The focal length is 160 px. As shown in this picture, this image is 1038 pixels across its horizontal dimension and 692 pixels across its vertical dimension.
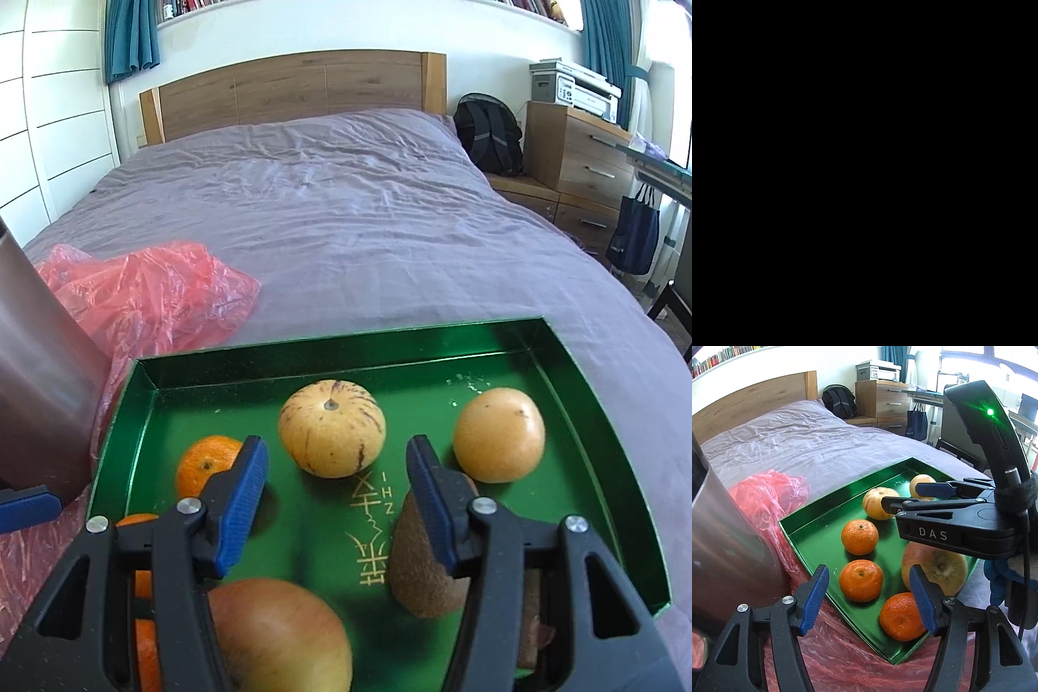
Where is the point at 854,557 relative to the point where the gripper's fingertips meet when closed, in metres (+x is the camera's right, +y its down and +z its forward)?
(-0.014, 0.008, 0.068)

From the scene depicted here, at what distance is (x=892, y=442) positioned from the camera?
49.4 centimetres

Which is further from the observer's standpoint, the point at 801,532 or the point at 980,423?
the point at 801,532

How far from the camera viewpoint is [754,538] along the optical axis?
0.126 m

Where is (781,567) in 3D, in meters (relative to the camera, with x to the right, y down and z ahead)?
(-0.095, 0.053, 0.162)

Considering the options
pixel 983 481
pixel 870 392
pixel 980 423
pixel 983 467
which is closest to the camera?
pixel 980 423

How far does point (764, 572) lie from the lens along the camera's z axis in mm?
125

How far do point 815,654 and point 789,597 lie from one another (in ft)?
0.268

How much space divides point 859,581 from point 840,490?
0.495 ft

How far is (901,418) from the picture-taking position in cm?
149.6

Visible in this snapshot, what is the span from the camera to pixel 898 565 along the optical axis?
0.612ft

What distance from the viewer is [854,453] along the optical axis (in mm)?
409

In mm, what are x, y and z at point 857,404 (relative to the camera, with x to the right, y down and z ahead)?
(-90, -1264, 1475)

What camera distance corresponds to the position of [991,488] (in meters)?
0.111

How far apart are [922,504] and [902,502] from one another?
2.0cm

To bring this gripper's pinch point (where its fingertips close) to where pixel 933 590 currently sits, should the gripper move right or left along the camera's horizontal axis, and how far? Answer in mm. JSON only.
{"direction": "right", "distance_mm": 38}

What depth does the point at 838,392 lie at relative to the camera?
1.237 m

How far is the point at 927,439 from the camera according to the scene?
158.4cm

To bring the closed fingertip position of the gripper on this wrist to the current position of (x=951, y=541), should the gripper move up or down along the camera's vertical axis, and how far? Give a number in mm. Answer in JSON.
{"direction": "up", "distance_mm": 27}

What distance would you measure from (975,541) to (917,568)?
0.048m

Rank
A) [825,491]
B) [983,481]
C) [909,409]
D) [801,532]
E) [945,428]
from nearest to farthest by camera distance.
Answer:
[983,481], [801,532], [825,491], [945,428], [909,409]

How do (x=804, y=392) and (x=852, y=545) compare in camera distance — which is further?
(x=804, y=392)

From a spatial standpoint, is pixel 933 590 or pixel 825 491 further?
pixel 825 491

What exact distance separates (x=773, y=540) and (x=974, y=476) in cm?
46.7

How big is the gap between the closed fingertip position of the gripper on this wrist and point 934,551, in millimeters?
63

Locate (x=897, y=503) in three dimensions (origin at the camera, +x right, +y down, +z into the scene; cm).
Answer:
(3.2, -1.5, 15.5)

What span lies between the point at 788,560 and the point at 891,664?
0.493 feet
